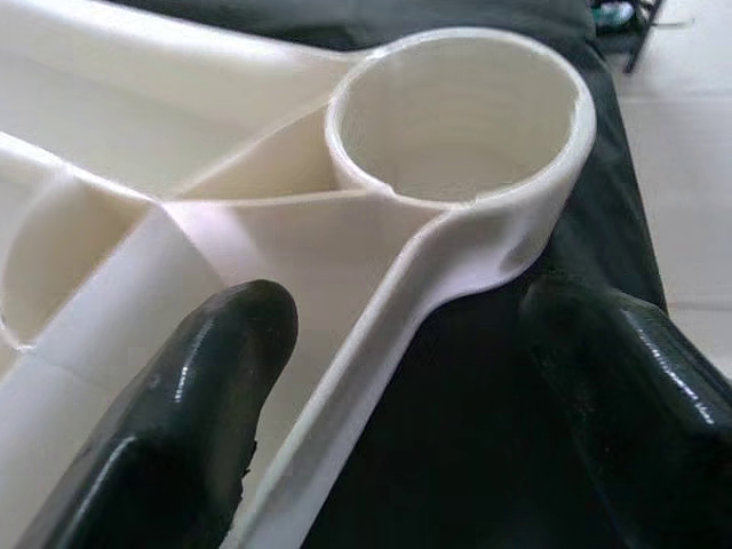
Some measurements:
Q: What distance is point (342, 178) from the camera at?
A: about 10.2 centimetres
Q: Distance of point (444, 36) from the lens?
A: about 12.3 centimetres
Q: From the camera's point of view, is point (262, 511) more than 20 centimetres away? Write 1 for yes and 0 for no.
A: 0
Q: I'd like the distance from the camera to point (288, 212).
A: about 10.1 centimetres
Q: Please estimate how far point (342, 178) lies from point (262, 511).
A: about 6.6 centimetres
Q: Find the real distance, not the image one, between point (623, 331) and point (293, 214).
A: about 6.7 centimetres
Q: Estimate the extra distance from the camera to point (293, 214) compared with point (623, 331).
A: about 3.3 centimetres
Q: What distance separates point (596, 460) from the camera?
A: about 7.0 centimetres
